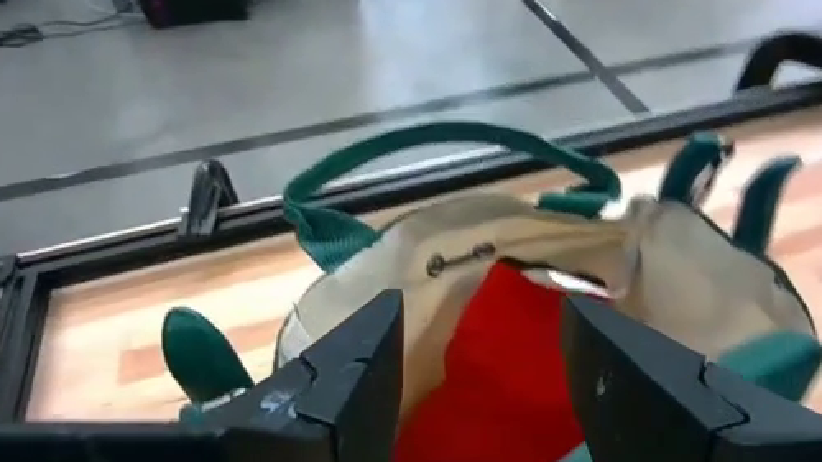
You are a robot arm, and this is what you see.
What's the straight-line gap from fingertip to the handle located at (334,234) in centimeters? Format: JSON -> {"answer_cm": 11.0}
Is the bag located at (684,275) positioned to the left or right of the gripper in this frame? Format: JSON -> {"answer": "right"}
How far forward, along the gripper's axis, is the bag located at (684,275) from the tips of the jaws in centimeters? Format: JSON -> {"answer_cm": 10.9}
